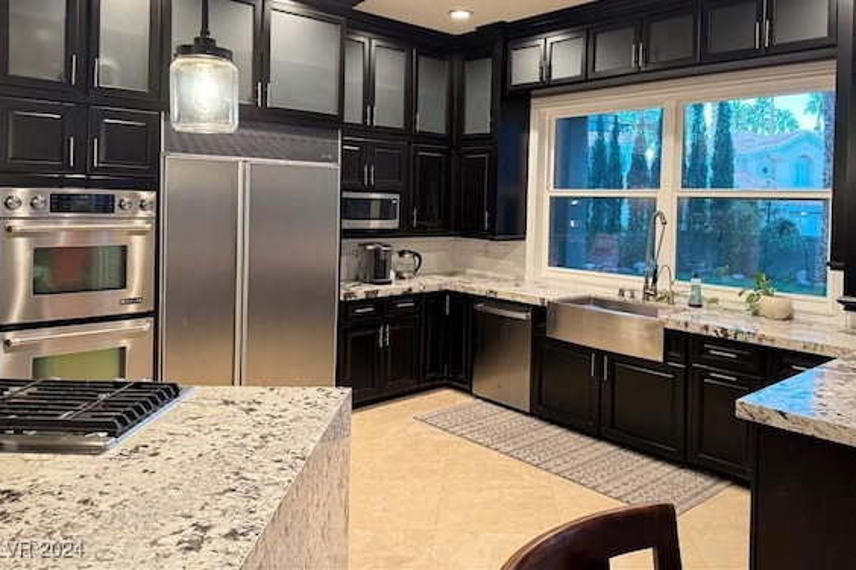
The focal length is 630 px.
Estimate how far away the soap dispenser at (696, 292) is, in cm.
392.0
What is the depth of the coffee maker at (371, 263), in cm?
468.0
